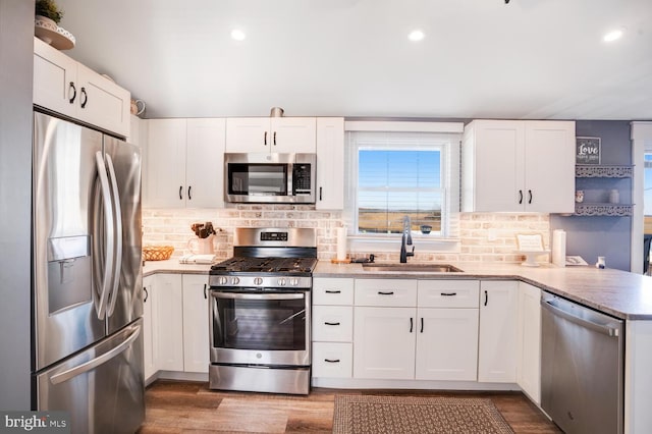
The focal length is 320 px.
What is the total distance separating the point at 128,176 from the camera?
187 cm

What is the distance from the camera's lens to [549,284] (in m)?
2.15

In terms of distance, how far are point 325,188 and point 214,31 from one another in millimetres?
1463

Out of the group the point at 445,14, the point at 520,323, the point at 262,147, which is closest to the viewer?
the point at 445,14

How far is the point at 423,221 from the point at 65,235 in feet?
9.20

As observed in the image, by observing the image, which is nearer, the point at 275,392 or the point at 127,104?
the point at 127,104

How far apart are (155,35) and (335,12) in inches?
49.1

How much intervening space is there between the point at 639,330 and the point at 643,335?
3 centimetres

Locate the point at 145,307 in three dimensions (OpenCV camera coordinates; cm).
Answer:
(-138, 69, 244)

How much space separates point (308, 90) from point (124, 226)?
1.72 m

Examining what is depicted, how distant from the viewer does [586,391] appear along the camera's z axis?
1.75 metres

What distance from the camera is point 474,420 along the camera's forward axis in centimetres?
217

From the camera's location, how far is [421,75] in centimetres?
251

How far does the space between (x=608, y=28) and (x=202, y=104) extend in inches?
119

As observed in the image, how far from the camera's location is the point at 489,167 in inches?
111

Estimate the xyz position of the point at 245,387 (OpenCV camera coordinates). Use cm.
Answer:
(-63, 133, 249)

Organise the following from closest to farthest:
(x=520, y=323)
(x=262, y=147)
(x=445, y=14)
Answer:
(x=445, y=14) < (x=520, y=323) < (x=262, y=147)

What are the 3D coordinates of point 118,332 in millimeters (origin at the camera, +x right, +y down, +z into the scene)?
(-1181, 659, 1826)

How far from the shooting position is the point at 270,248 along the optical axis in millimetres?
3135

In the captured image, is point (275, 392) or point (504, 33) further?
point (275, 392)

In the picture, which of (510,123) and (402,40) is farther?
(510,123)

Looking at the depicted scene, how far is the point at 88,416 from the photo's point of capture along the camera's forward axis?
1583 mm

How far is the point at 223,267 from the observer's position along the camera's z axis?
254cm
